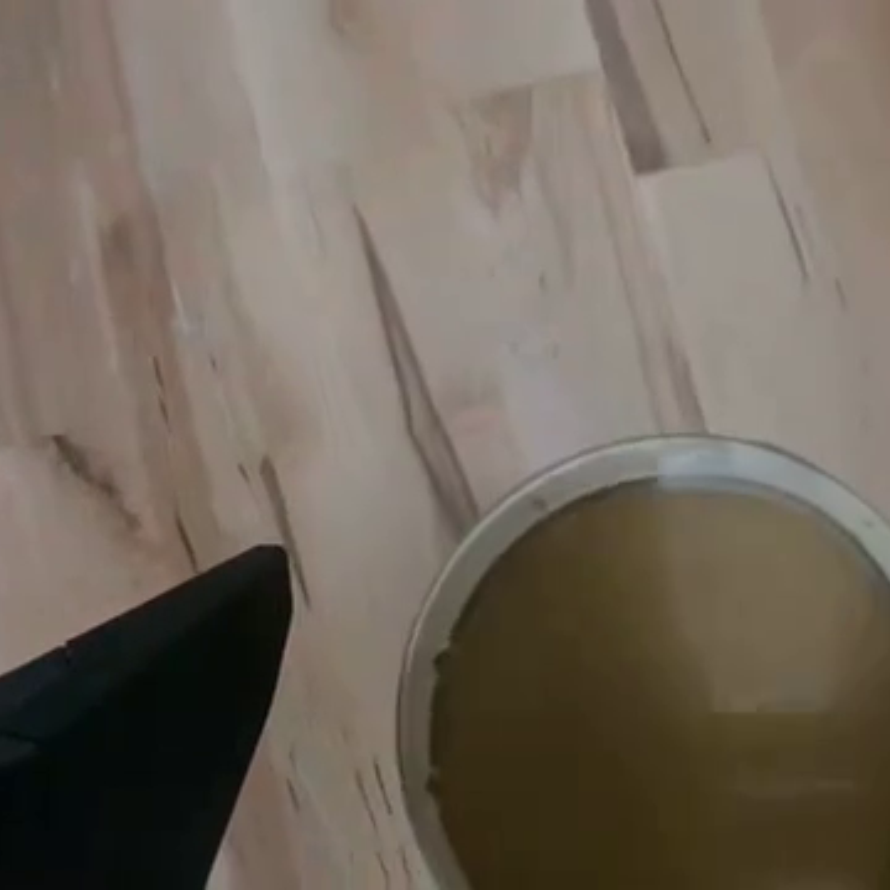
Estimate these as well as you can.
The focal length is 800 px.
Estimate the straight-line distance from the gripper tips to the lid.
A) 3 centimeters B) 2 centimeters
A)
